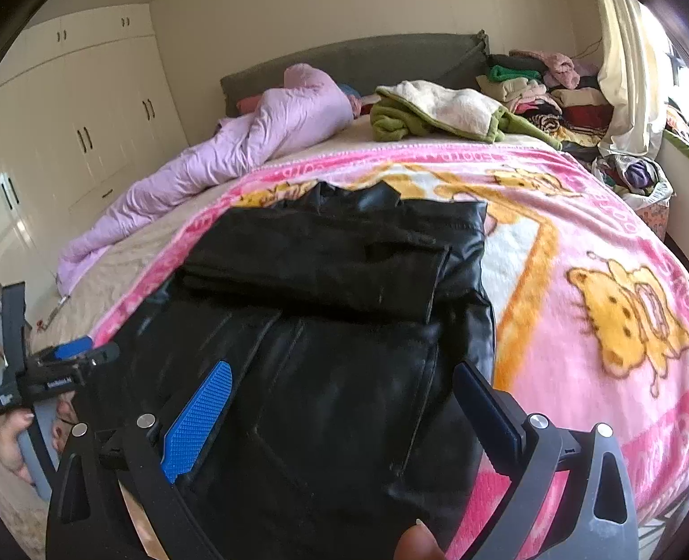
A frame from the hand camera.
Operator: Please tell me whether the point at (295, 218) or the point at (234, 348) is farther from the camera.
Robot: point at (295, 218)
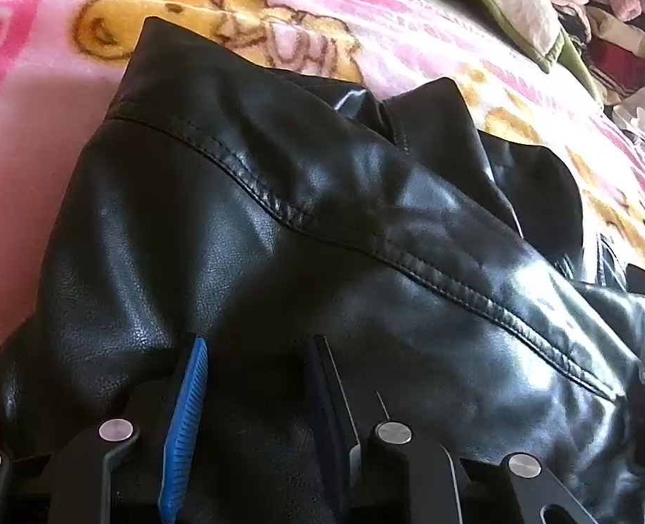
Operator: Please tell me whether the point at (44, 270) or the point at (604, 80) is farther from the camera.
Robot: point at (604, 80)
